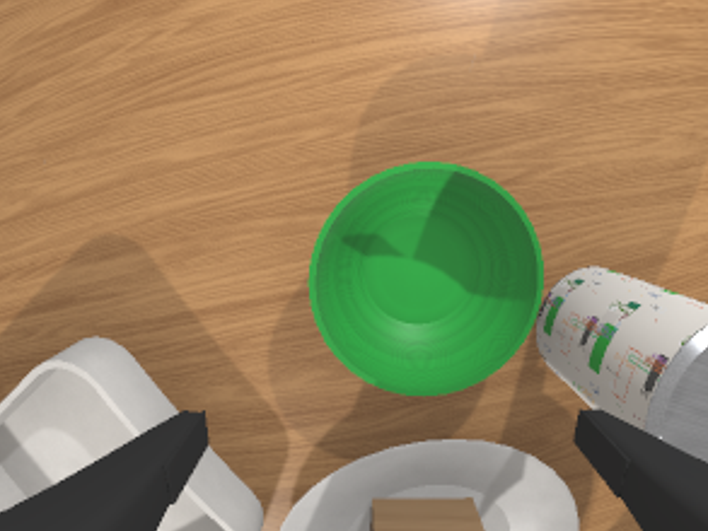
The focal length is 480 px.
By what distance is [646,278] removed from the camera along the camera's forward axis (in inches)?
9.81

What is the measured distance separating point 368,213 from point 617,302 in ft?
0.400

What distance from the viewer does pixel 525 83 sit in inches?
9.16

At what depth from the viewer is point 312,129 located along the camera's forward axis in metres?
0.237

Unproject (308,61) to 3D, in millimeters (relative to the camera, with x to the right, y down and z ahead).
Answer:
(-24, -105, 232)

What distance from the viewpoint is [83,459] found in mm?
265

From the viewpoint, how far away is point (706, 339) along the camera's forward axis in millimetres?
130

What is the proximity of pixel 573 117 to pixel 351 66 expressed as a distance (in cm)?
12.3

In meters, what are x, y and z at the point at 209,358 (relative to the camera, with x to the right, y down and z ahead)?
(-0.081, 0.052, 0.256)

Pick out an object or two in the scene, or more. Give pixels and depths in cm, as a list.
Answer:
- plate (426, 471): 25.6 cm
- can (658, 360): 14.0 cm
- bowl (426, 278): 24.5 cm
- tray (90, 430): 26.1 cm

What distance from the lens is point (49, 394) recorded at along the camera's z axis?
25.8 cm

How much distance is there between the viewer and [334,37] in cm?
23.0

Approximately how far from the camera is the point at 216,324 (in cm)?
25.3

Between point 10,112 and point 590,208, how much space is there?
0.348m
